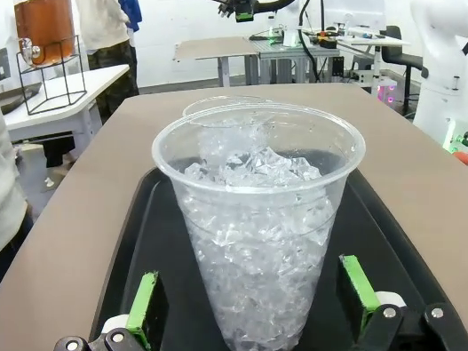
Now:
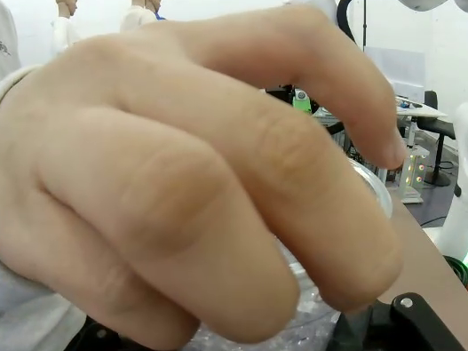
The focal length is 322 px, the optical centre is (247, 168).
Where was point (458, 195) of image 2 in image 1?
[426, 77]
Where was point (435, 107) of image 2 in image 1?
[399, 38]
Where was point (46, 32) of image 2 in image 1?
[1, 11]
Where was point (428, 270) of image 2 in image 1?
[404, 137]
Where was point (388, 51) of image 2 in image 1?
out of view
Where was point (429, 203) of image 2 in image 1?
hidden
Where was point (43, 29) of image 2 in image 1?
out of view
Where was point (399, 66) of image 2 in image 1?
out of view
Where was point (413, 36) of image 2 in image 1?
out of view
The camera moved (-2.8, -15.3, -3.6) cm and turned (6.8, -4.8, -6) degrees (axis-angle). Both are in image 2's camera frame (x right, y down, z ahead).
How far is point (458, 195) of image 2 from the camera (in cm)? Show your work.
Same point in image 1: (426, 77)
Lens distortion: too large to triangulate
Estimated depth ≈ 66.1 cm
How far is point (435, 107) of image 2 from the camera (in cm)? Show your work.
Same point in image 1: (399, 38)
Lens distortion: too large to triangulate
Estimated depth ≈ 271.0 cm
